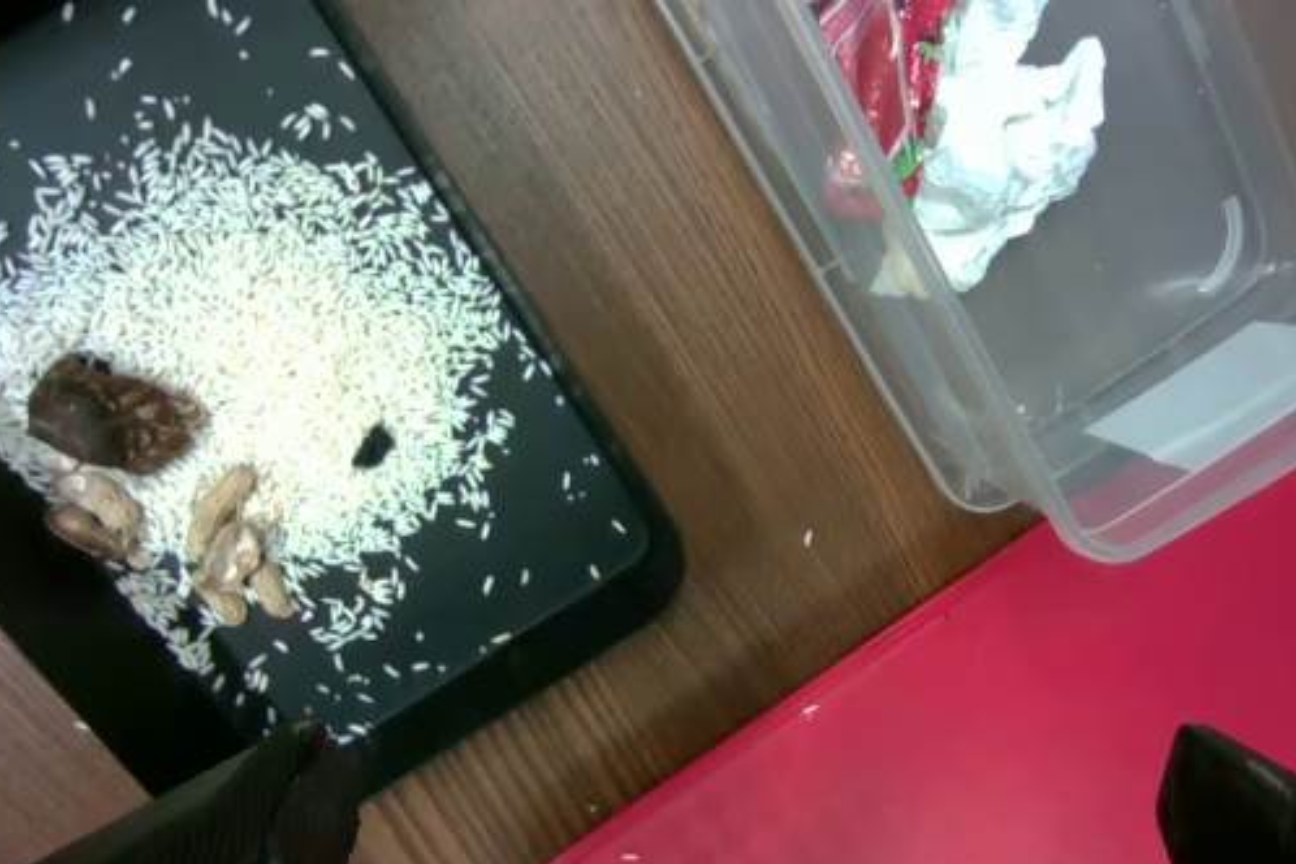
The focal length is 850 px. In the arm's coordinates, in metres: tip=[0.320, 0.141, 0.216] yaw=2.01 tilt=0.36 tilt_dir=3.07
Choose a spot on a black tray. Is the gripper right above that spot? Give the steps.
Black tray: at (170, 724)
Going straight down, the gripper lands at: (645, 477)
Offset right in the image ≈ -0.167 m
Offset up in the image ≈ -0.085 m
Image right, in the arm's axes = (cos(yaw), sin(yaw)) = (cos(2.01), sin(2.01)) = (-0.425, 0.905)
Image up, in the arm's axes = (-sin(yaw), cos(yaw)) = (-0.905, -0.425)
Move = offset right × image right + offset up × image up = -0.167 × (-0.425, 0.905) + (-0.085) × (-0.905, -0.425) = (0.148, -0.115) m
New position = tip + move = (0.320, 0.141) + (0.148, -0.115) = (0.468, 0.026) m
Length of the move = √(0.148² + (-0.115)²) = 0.187 m
Lined up (within 0.02 m)? 0.187 ≥ 0.02, so no
